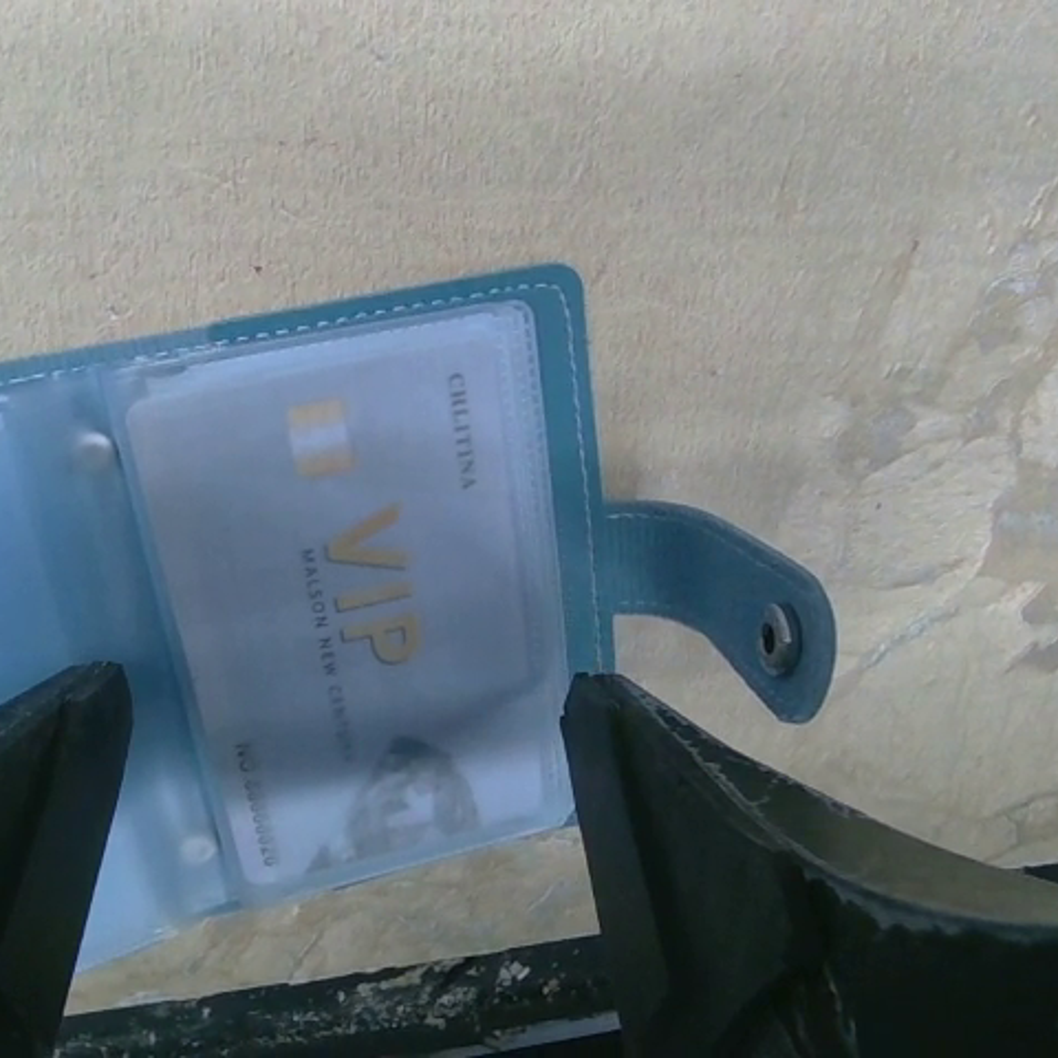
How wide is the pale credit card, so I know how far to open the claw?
Probably around 6.2 centimetres.

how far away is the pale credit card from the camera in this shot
I'd estimate 14.2 centimetres.

